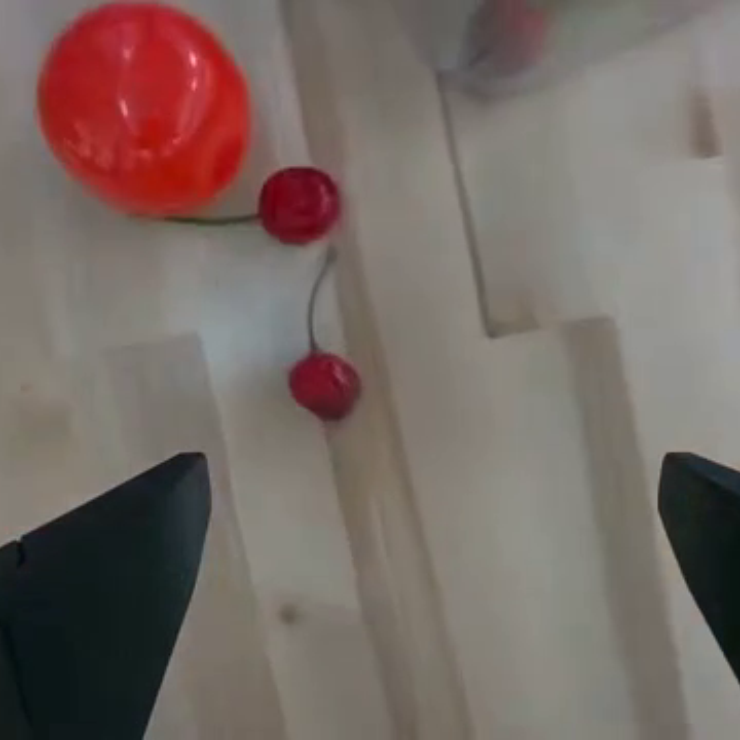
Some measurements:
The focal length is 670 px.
Am I, at my fingertips, closer than 7 inches to the red toy fruit at 140,81? Reply YES or NO.
Answer:
YES
